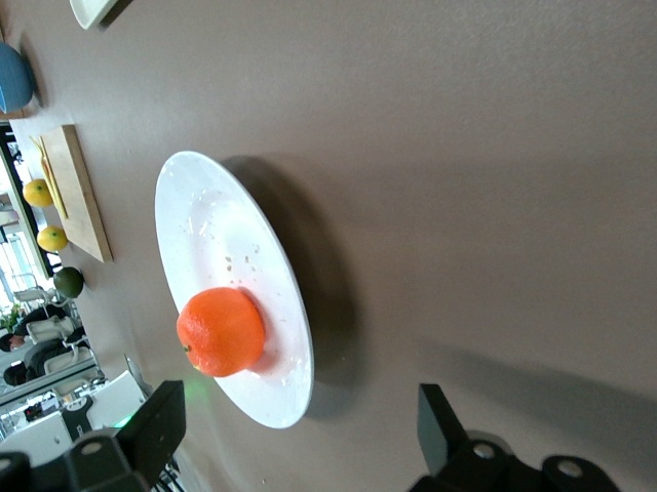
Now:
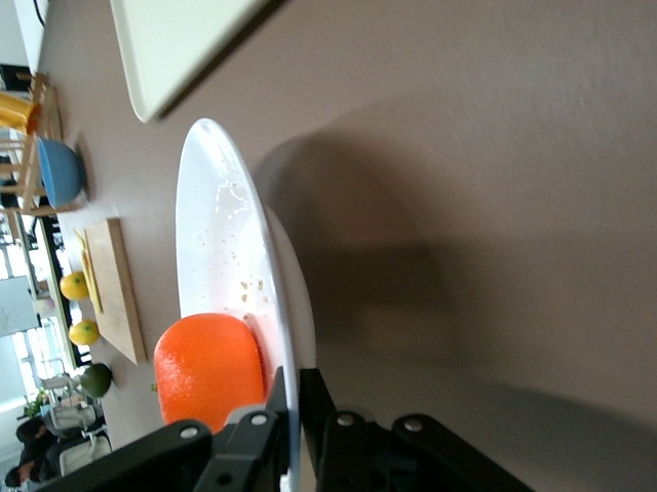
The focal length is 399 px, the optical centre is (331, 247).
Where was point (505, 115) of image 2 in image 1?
[337, 46]
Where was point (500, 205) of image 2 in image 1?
[337, 113]
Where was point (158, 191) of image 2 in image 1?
[108, 98]
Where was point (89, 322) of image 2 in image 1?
[56, 228]
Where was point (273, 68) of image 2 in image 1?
out of view
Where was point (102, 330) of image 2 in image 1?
[69, 235]
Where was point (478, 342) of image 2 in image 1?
[329, 212]
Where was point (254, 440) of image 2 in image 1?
on the gripper
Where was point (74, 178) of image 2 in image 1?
[23, 83]
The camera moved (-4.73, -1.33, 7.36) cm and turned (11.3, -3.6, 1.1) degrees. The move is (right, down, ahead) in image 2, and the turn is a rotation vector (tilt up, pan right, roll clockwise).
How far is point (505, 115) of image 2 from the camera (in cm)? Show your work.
In image 1: (337, 46)
Lens distortion: small
Corrected for the turn = (337, 46) rotated by (-11.3, 3.6, -1.1) degrees = (358, 136)
Parallax in x = 358 − 505 = -147 px
Pixels from centre = 358 − 331 = 27 px
Depth = (focal length × move right − pixels from centre × move ahead) ÷ parallax = (399 × (-4.73) − 27 × 7.36) ÷ (-147) = (-1887.27 − 198.72) ÷ (-147) = -2085.99 ÷ (-147) = 14.2 cm
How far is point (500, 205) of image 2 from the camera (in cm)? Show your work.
In image 1: (337, 113)
Lens distortion: small
Corrected for the turn = (337, 113) rotated by (-11.3, 3.6, -1.1) degrees = (360, 196)
Parallax in x = 360 − 500 = -140 px
Pixels from centre = 360 − 331 = 29 px
Depth = (focal length × move right − pixels from centre × move ahead) ÷ parallax = (399 × (-4.73) − 29 × 7.36) ÷ (-140) = (-1887.27 − 213.44) ÷ (-140) = -2100.71 ÷ (-140) = 15.0 cm
